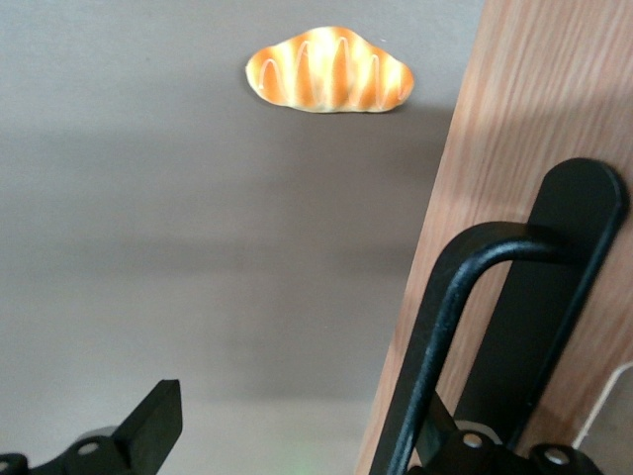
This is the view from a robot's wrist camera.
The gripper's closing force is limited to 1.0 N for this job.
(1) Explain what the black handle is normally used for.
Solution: It is normally gripped to open or close something, such as a door.
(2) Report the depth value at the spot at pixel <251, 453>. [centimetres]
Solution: 48.3
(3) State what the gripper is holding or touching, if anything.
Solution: The gripper does not appear to be holding anything between its fingers.
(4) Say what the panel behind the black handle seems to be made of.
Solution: It seems to be made of wood, or a material with a wood-grain finish.
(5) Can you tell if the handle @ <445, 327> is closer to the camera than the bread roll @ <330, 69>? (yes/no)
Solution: Yes
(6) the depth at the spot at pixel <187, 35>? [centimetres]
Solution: 30.2
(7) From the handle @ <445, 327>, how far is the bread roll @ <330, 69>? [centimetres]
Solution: 24.1
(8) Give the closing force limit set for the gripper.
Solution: 1.0 N
